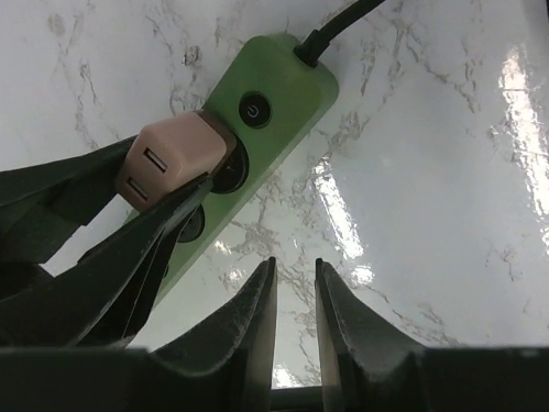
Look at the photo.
Tell me how far into the scene the green socket strip located at x=268, y=112 sits, measured from the camera. Measure in mm. No need to be exact. Format: JSON
Answer: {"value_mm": 204}
the depth at point x=136, y=147 in mm? No need to be exact. Format: JSON
Answer: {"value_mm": 183}
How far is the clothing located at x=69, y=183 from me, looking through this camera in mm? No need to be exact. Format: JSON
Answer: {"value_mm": null}
Looking at this photo, is point x=118, y=154 farther from the camera than point x=530, y=315? Format: JSON
Answer: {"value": false}
